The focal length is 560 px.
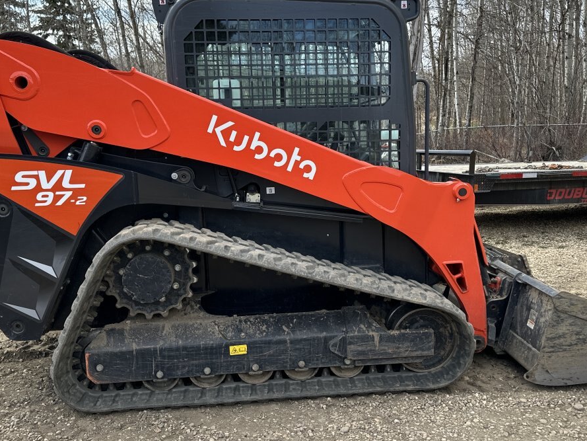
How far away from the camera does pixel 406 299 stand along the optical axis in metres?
3.21

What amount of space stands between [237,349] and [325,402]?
63cm

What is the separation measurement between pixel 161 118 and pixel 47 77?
0.63 metres

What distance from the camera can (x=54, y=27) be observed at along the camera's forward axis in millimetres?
27089

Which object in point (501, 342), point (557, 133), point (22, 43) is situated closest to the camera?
point (22, 43)

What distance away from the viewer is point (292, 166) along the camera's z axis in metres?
3.18

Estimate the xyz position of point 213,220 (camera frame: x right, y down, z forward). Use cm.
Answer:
(-48, 0, 341)

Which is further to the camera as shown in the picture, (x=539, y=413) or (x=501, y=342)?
(x=501, y=342)

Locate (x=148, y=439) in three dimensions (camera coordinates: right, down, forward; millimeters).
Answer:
(-782, 1178, 3037)

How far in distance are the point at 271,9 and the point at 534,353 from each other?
266cm

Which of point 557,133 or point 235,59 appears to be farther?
point 557,133

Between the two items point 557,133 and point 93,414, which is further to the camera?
point 557,133

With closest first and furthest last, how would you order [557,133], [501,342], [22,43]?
1. [22,43]
2. [501,342]
3. [557,133]

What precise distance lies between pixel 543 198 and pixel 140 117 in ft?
21.2

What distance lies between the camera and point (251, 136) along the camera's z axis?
3112 mm

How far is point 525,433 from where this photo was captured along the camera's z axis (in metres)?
2.98

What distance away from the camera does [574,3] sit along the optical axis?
13716 mm

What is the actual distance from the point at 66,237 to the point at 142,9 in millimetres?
19698

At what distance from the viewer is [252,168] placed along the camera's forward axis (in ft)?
10.4

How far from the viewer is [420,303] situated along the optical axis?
10.7 feet

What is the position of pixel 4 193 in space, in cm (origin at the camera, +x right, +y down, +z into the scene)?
(-158, -15, 309)

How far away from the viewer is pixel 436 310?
340 cm

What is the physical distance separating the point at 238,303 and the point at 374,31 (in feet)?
6.26
